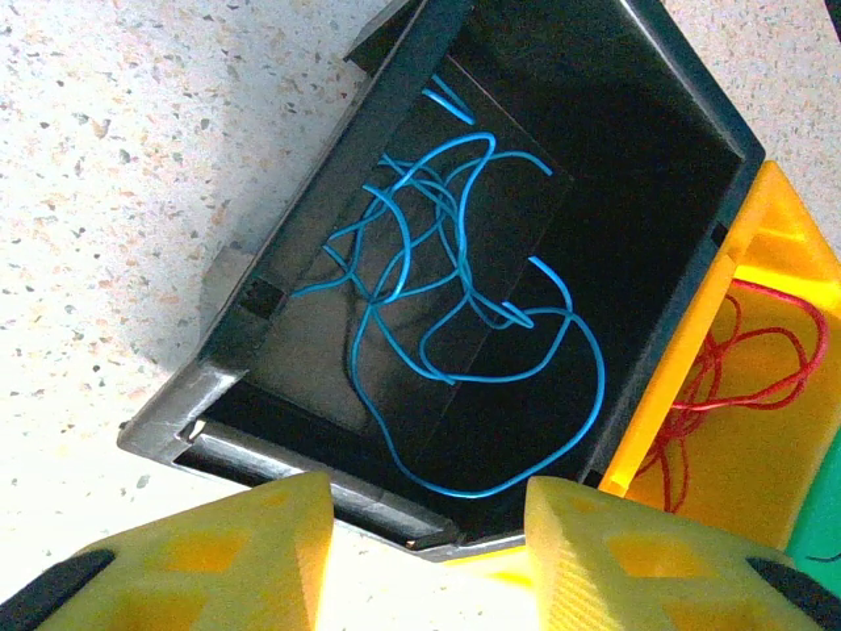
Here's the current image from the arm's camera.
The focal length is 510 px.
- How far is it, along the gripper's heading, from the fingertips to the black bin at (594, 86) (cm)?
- about 11.6 cm
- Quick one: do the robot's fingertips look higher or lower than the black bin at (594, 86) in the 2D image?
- lower
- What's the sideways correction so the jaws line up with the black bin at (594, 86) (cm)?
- right 5.4 cm
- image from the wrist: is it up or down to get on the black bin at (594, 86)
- up
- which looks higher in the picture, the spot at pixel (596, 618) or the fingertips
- the fingertips
